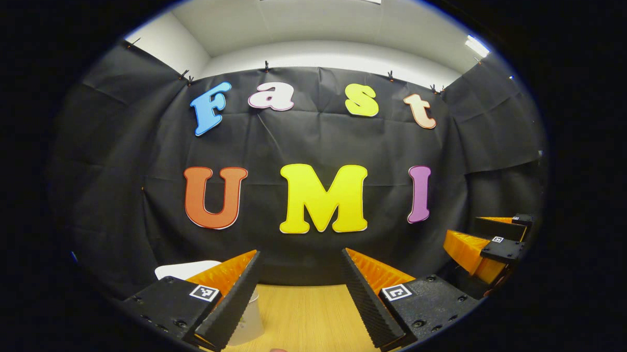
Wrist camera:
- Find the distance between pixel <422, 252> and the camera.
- 61 cm
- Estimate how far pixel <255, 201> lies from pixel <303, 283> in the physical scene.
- 46 cm
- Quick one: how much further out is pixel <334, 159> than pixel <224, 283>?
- 60 cm
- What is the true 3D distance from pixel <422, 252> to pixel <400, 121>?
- 76 cm
